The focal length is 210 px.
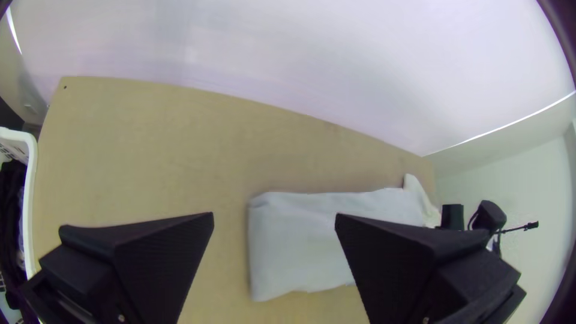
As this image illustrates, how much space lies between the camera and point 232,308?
267 millimetres

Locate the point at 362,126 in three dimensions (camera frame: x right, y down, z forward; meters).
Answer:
(0.319, -0.141, 0.691)

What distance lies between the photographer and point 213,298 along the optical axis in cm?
26.0

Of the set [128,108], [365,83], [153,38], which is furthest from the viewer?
[365,83]

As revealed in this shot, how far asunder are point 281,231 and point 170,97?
29.5 cm

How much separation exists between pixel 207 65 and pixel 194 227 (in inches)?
17.22

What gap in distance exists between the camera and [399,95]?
496 millimetres

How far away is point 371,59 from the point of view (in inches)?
15.25

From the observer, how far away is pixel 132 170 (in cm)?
25.6

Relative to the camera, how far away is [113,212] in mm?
228

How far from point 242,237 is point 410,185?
0.49 m

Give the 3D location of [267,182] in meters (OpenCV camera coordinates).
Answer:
(-0.011, 0.028, 0.348)

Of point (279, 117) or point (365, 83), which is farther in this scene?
point (365, 83)

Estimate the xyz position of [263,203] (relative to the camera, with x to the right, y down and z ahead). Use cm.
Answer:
(-1.6, 6.2, 33.6)

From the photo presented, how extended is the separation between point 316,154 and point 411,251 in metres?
0.37

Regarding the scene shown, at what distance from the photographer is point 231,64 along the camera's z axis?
0.42 meters

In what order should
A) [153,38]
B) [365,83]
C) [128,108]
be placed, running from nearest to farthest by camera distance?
[128,108]
[153,38]
[365,83]

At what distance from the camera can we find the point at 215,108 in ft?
1.11

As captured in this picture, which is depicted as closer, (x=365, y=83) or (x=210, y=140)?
(x=210, y=140)

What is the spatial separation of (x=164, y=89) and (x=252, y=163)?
0.664 feet

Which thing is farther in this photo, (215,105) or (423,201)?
(423,201)

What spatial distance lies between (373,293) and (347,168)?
1.308 feet

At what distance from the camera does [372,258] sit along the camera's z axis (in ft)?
0.23
